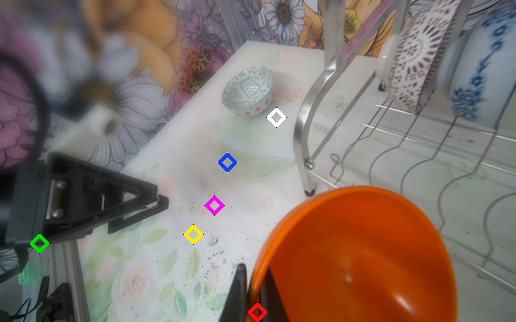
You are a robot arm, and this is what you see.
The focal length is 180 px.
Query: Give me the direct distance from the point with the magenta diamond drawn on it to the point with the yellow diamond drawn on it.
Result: 6.0 centimeters
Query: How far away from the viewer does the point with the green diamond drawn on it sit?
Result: 12.6 centimeters
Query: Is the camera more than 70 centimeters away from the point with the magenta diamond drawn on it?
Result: no
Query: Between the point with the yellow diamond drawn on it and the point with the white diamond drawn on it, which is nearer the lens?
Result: the point with the yellow diamond drawn on it
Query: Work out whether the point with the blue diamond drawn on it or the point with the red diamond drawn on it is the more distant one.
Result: the point with the blue diamond drawn on it
